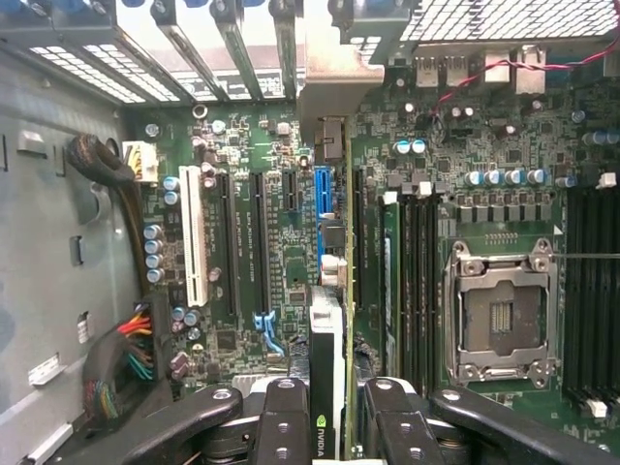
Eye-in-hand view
**What's the range from the camera to the green motherboard at x=292, y=243, in cm? Roughly is fine. Say it as you would aloud.**
twenty-five centimetres

**What's the range from the camera to the spot at x=216, y=127, in cm? Roughly is fine. Say it as you would aloud.**
twenty-four centimetres

**What's the range from the camera to the spot at x=133, y=115, in cm? Roughly is fine. Say it as you would aloud.**
twenty-three centimetres

**What's the range from the camera to the spot at x=586, y=382, in cm? Roughly is fine. Say it as you would aloud.**
twenty-five centimetres

**What's the range from the camera to the spot at x=444, y=406, in cm? Roughly is fine. Say it as you would aloud.**
nine centimetres

**What's the range from the camera to the spot at x=580, y=323, in cm? Roughly is fine. Say it as you would aloud.**
twenty-five centimetres

**How much is the distance from the green motherboard at x=292, y=243 to the spot at x=133, y=115, in cm? Roughly is fine. Say it as you would aloud.**
thirteen centimetres

